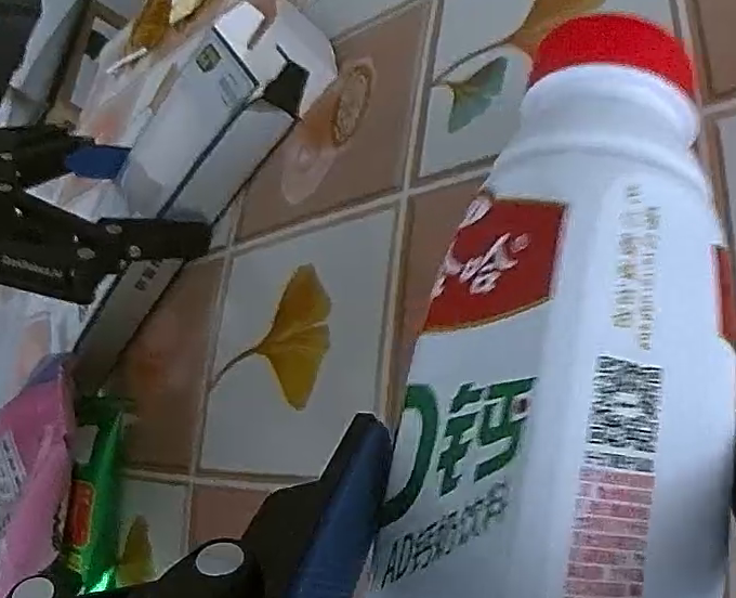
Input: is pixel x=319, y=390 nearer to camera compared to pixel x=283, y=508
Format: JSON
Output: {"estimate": false}
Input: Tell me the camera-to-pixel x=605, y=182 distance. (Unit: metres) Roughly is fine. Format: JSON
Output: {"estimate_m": 0.10}
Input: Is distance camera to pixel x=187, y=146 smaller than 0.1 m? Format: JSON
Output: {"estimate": false}
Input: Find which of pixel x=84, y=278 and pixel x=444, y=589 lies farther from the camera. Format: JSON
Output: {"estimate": "pixel x=84, y=278"}
